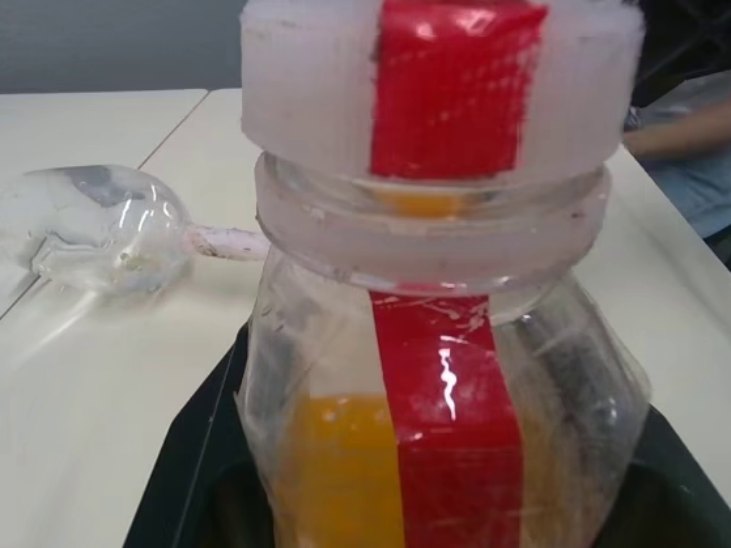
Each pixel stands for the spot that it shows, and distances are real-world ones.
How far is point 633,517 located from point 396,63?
0.208ft

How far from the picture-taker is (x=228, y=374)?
7.2 cm

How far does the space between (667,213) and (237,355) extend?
13.81 inches

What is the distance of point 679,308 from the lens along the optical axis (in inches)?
10.59

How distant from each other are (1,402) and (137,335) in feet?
0.21

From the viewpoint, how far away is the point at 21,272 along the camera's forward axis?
311 mm

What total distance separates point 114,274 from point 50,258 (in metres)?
0.03

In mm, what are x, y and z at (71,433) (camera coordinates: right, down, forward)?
(-126, 68, 217)

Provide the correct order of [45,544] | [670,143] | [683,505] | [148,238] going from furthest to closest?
[670,143] → [148,238] → [45,544] → [683,505]

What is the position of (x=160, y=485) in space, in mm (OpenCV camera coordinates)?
(-23, 24, 58)

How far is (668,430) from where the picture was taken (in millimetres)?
68

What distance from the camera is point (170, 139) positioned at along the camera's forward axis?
0.48 metres

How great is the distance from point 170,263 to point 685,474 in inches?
10.10

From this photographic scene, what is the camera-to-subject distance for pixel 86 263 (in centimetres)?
25.6

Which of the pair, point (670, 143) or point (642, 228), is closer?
point (642, 228)

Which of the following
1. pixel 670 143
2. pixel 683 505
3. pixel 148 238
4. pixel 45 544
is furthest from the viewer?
pixel 670 143

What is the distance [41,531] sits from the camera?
182 mm

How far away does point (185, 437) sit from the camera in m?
0.06

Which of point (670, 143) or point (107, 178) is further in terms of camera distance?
point (670, 143)

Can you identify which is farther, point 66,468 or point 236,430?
point 66,468

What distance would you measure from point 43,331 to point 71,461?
0.307 ft

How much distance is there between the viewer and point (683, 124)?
89.1cm

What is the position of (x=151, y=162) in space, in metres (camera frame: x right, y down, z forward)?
(-0.184, -0.096, 0.436)
